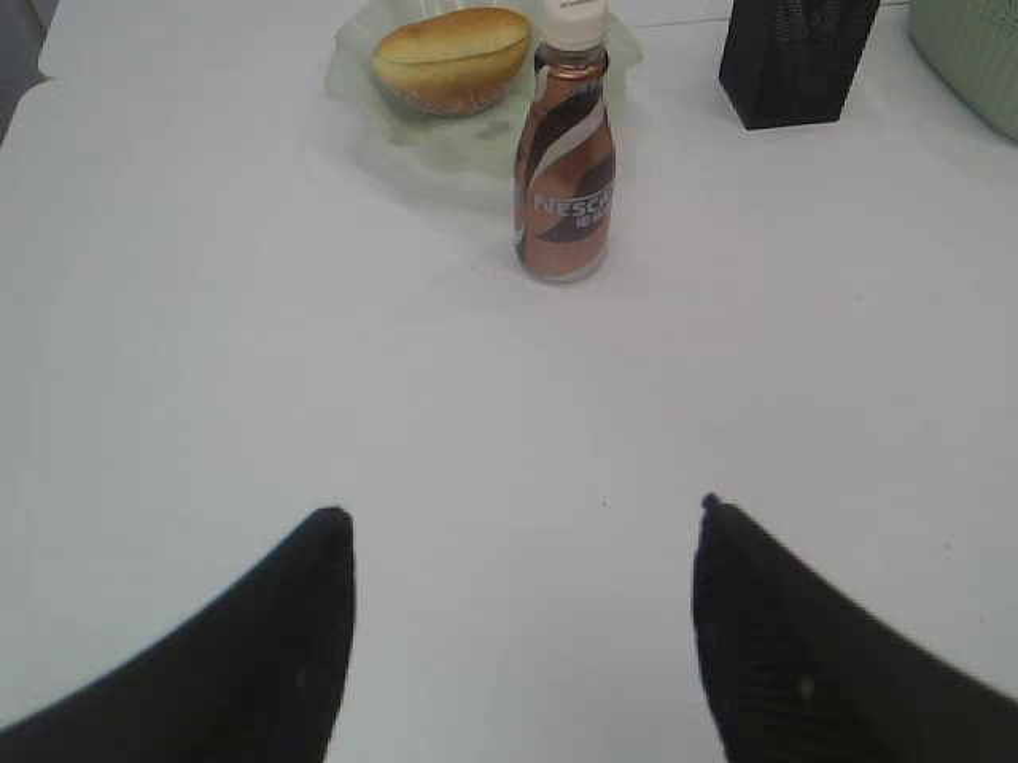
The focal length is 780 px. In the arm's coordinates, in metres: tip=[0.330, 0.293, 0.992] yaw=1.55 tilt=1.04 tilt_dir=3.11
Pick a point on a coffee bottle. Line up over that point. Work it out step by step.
Coffee bottle: pixel (565, 174)
Going straight down, the gripper lands: below the image
Error right in the image ≈ 0.027 m
Error up in the image ≈ 0.288 m
Image right, in the arm's axes = (cos(yaw), sin(yaw)) = (cos(1.55), sin(1.55)) = (0.021, 1.000)
Image up, in the arm's axes = (-sin(yaw), cos(yaw)) = (-1.000, 0.021)
Move = error right × image right + error up × image up = 0.027 × (0.021, 1.000) + 0.288 × (-1.000, 0.021) = (-0.287, 0.033) m
New position = tip + move = (0.330, 0.293) + (-0.287, 0.033) = (0.043, 0.326) m
Length of the move = √((-0.287)² + 0.033²) = 0.289 m
Lined up before moving (within 0.02 m)? 0.289 ≥ 0.02, so no
